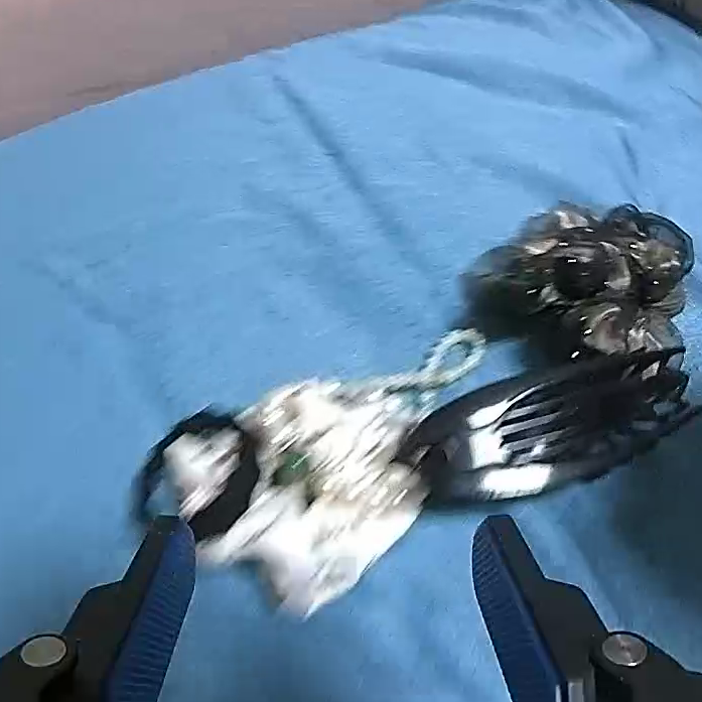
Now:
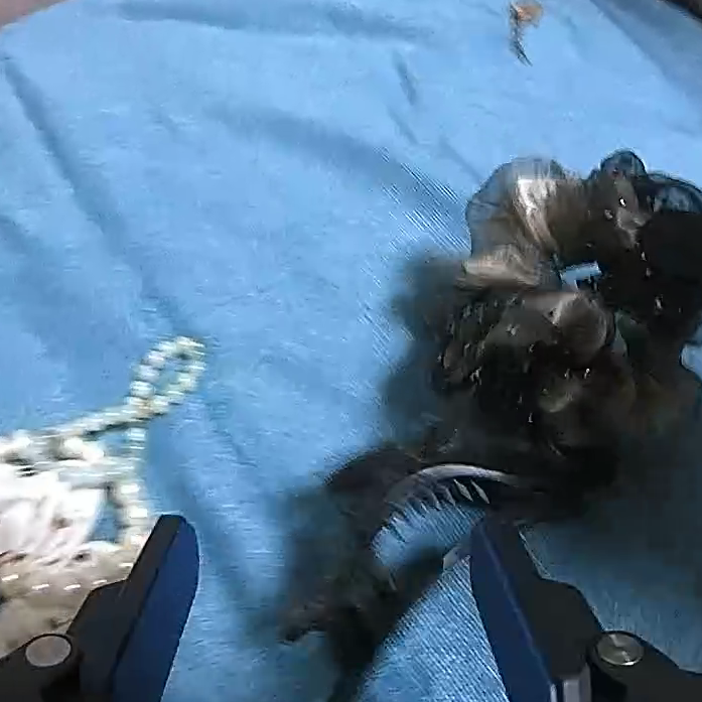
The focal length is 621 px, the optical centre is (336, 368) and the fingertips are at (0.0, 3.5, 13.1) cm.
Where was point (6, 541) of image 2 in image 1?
[331, 454]
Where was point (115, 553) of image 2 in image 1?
[407, 480]
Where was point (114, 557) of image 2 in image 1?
[407, 483]
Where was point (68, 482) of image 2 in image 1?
[383, 419]
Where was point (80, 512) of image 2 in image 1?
[384, 444]
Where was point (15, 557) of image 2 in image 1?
[334, 470]
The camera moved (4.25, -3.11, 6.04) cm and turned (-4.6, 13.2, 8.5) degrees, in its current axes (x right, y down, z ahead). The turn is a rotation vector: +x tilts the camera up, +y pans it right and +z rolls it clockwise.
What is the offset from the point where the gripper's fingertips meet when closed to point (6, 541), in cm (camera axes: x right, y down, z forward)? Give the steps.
Same point in image 1: (331, 454)
Lens distortion: too large to triangulate
Depth ≈ 14.6 cm
Right of the camera ≈ -8.9 cm
Down from the camera ≈ 4.7 cm
From the fingertips = (right, down, depth) - fingertips = (-8.9, 4.7, 14.6) - (0.0, 3.5, 13.1) = (-8.9, 1.2, 1.5) cm
Between the fingers? no
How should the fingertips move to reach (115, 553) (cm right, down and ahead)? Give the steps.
Same point in image 1: (407, 480)
Lens distortion: too large to triangulate
Depth ≈ 16.4 cm
Right of the camera ≈ -6.3 cm
Down from the camera ≈ 5.3 cm
From the fingertips = (right, down, depth) - fingertips = (-6.3, 5.3, 16.4) - (0.0, 3.5, 13.1) = (-6.3, 1.8, 3.3) cm
Between the fingers? no
